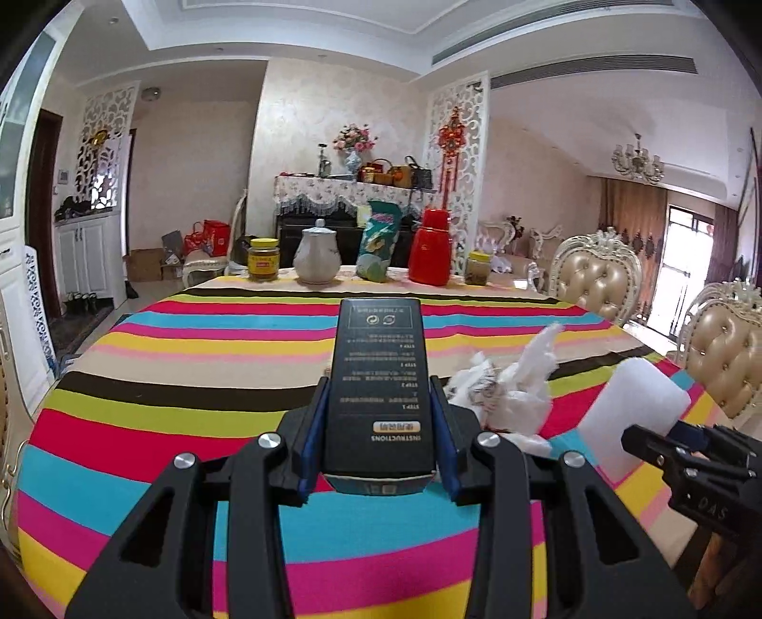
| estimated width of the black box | 37 millimetres. |
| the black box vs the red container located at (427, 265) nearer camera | The black box. |
